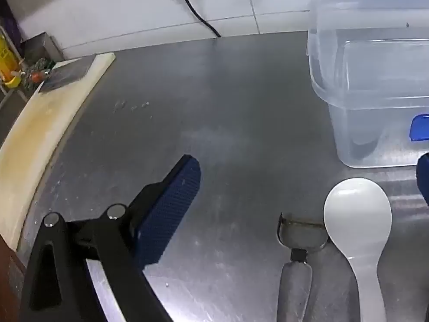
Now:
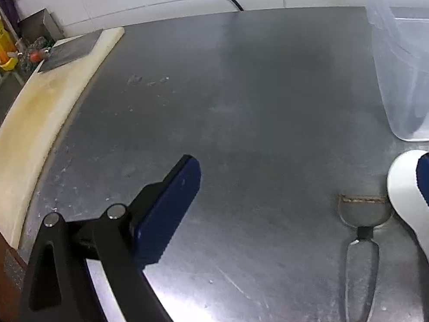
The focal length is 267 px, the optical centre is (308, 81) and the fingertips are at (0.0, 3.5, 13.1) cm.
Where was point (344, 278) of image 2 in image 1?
[280, 295]
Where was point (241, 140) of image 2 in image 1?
[208, 163]
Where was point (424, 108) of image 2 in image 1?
[369, 136]
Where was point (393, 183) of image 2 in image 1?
[329, 210]
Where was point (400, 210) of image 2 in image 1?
[333, 236]
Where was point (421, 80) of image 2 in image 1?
[350, 114]
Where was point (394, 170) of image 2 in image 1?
[332, 197]
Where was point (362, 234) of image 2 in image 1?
[296, 256]
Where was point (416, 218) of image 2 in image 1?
[349, 245]
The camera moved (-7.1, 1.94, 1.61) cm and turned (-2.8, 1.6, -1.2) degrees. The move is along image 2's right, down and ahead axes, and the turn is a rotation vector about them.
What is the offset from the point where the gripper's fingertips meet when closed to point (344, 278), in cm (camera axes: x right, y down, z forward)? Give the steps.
Same point in image 1: (280, 295)
Lens distortion: too large to triangulate
Estimated depth ~ 19.6 cm
Right of the camera ~ 3.4 cm
Down from the camera ~ 18.2 cm
Offset = (right, down, depth) - fingertips = (3.4, 18.2, 19.6) - (0.0, 3.5, 13.1) = (3.4, 14.7, 6.5) cm
Would the fingertips close on that exact spot? no
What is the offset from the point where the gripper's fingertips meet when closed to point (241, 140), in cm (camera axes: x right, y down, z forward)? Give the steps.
Same point in image 1: (208, 163)
Lens distortion: too large to triangulate
Estimated depth ~ 31.8 cm
Right of the camera ~ -8.2 cm
Down from the camera ~ 7.3 cm
Offset = (right, down, depth) - fingertips = (-8.2, 7.3, 31.8) - (0.0, 3.5, 13.1) = (-8.2, 3.8, 18.7) cm
Would the fingertips close on that exact spot? no
